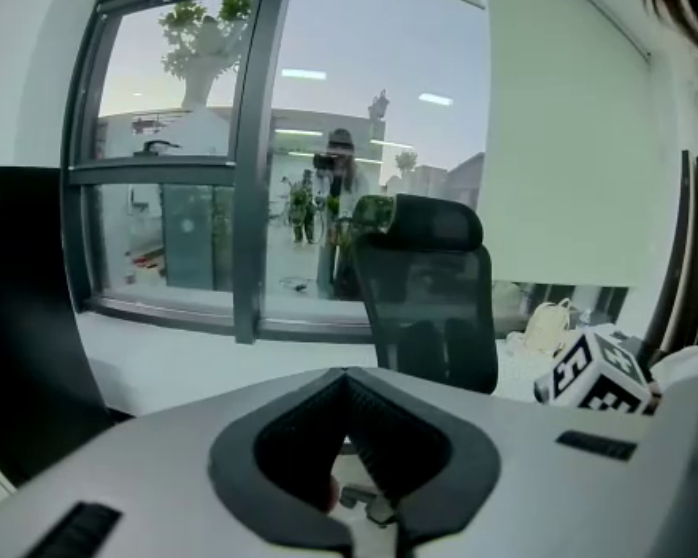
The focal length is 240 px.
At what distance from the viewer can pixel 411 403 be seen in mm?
74

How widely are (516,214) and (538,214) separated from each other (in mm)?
137

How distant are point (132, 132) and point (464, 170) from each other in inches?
54.17

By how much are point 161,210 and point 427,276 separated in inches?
44.63

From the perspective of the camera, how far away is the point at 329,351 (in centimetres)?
98.1

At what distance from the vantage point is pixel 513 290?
1.30m

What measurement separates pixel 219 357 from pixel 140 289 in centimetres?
64.0

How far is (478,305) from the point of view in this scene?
0.77m

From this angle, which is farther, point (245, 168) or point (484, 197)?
point (484, 197)

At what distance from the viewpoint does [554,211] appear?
87.8cm

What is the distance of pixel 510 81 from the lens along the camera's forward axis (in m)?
0.67

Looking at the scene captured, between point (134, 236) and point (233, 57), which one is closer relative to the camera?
point (233, 57)

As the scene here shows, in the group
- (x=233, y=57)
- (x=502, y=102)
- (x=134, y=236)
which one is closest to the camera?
(x=233, y=57)

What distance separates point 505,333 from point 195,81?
73.54 inches

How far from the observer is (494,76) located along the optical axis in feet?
2.17

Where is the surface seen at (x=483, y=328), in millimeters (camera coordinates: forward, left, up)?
(749, -450, -175)

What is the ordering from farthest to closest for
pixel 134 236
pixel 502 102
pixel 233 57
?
pixel 134 236, pixel 502 102, pixel 233 57

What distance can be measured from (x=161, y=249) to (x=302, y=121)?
86.1cm

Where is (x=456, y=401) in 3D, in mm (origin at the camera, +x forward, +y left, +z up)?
(71, -35, -41)

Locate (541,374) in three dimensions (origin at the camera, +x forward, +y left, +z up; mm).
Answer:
(903, -874, -459)

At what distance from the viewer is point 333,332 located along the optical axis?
101.3 centimetres

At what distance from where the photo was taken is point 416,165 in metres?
0.83

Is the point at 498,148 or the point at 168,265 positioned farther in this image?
the point at 168,265
